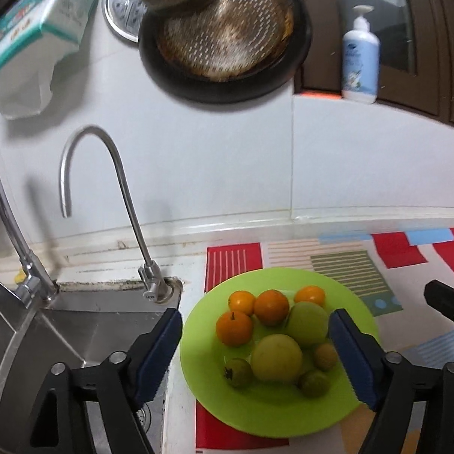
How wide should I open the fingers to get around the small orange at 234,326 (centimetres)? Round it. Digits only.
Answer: 4
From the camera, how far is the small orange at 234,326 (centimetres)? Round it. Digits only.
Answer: 23
